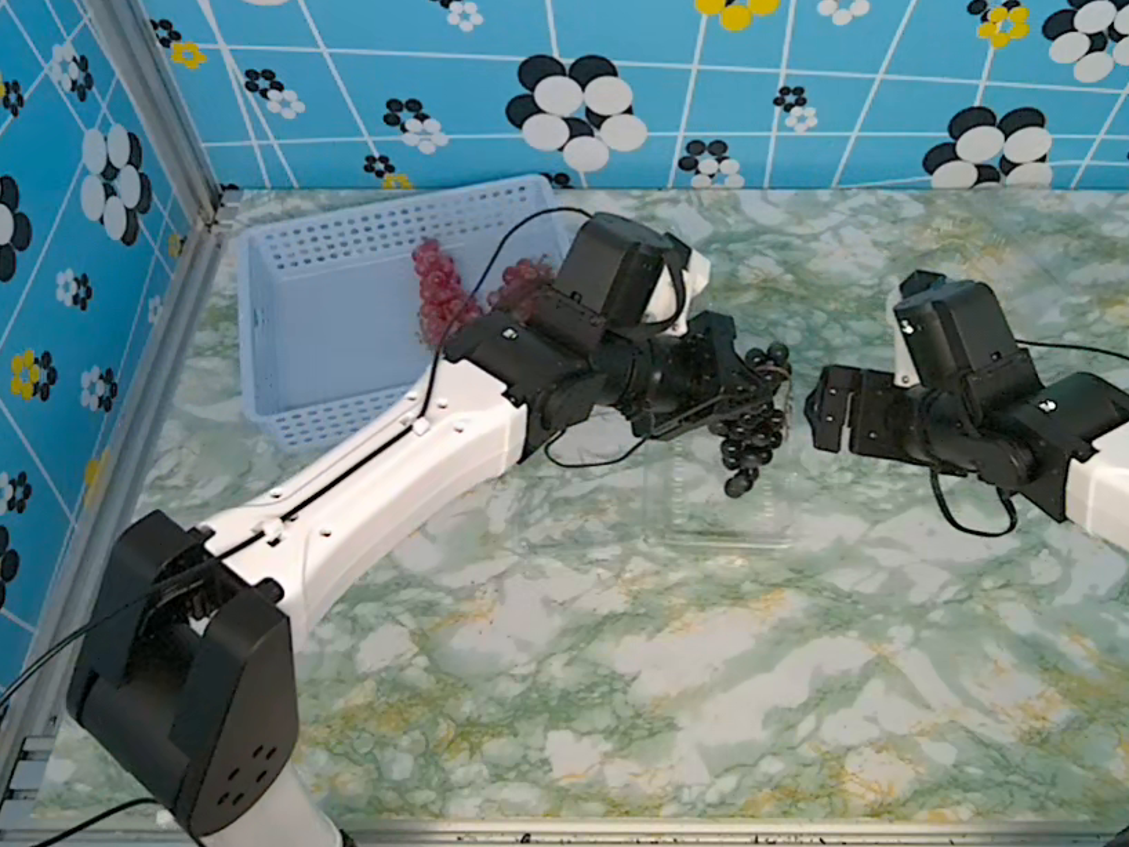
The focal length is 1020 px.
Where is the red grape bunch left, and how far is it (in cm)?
(434, 268), 112.0 cm
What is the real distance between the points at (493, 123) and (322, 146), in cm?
22.8
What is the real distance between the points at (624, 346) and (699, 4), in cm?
52.1
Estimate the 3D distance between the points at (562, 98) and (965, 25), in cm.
44.8
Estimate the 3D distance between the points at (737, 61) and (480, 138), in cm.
33.1
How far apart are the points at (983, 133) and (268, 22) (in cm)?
82.0
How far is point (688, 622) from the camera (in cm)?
90.1
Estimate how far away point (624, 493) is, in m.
0.985
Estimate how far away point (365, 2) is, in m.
1.064
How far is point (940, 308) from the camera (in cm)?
65.7
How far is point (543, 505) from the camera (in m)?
0.977
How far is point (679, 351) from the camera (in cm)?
71.5
